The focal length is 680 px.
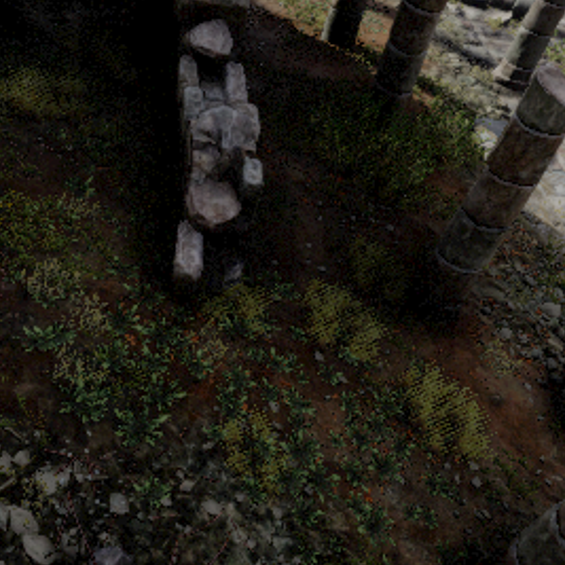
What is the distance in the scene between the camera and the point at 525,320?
8813 mm

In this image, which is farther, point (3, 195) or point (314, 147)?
point (314, 147)

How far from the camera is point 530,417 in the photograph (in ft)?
24.3

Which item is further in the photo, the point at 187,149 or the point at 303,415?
the point at 187,149

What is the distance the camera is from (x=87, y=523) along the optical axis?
4364 millimetres

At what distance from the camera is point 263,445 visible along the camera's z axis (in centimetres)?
515

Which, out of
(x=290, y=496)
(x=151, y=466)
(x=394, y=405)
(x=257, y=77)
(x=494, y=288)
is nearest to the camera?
(x=151, y=466)

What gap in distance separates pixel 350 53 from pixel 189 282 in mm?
8270

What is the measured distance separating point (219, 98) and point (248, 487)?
13.5 ft

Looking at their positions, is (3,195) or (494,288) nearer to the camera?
(3,195)

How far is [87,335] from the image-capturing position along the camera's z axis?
5284 mm

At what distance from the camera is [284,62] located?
38.1ft

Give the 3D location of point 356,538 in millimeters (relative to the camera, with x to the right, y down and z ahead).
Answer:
(586, 2055, 5282)

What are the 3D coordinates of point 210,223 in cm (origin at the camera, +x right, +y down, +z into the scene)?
(-66, -48, 606)

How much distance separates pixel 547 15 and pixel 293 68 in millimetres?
4947

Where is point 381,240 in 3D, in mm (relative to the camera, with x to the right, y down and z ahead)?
(1151, -443, 8762)

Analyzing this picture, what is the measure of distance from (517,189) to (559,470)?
2.80m

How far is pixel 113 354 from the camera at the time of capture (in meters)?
5.25

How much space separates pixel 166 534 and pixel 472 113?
10.2 meters

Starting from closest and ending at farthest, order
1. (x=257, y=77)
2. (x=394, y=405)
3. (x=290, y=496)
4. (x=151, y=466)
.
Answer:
1. (x=151, y=466)
2. (x=290, y=496)
3. (x=394, y=405)
4. (x=257, y=77)

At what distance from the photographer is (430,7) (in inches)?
367

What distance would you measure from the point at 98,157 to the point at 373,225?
353 centimetres

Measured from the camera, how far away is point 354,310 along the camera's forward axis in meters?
7.39
